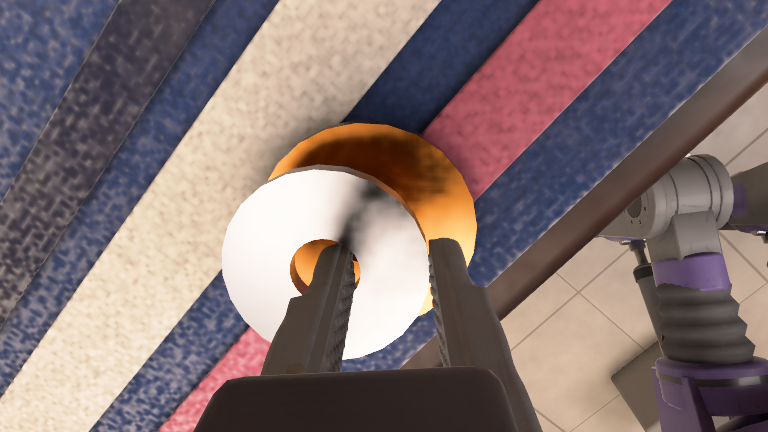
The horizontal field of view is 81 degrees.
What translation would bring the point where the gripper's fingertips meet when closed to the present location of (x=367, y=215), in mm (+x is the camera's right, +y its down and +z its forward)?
(-8, -17, -12)

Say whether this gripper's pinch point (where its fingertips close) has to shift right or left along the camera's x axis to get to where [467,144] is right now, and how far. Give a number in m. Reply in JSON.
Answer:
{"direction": "right", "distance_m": 0.034}

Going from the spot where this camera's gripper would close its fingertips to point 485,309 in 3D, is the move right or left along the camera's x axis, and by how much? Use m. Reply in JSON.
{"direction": "right", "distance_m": 0.024}

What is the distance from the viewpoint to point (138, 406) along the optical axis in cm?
26.2

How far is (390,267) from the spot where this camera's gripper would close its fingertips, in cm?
0.6

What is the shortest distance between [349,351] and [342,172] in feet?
0.231

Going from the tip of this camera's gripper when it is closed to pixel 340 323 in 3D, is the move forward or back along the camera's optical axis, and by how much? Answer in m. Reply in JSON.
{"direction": "back", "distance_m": 0.041}

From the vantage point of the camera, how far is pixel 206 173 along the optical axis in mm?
208

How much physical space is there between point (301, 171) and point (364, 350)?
0.239 ft

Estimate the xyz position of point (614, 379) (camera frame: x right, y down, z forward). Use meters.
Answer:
(0.563, 0.399, 1.103)

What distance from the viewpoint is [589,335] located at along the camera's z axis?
1085mm

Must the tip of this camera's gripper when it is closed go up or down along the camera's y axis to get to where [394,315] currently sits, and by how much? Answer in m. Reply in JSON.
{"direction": "down", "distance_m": 0.020}

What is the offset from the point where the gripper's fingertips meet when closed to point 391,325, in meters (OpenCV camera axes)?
(0.000, 0.024, 0.002)

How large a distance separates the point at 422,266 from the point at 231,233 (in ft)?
0.226

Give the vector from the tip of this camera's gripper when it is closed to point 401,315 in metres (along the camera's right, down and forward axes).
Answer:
(0.004, 0.020, 0.000)

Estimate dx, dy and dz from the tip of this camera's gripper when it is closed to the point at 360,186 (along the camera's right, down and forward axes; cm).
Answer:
(-1.1, -2.7, -1.5)

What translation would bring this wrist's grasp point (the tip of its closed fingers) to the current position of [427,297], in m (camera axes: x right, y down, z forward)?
(0.018, 0.022, 0.048)

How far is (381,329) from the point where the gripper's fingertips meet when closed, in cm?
2.6

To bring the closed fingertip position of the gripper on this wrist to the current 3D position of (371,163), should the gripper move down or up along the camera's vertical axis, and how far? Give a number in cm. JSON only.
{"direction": "up", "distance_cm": 4.0}

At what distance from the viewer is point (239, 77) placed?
0.634 feet
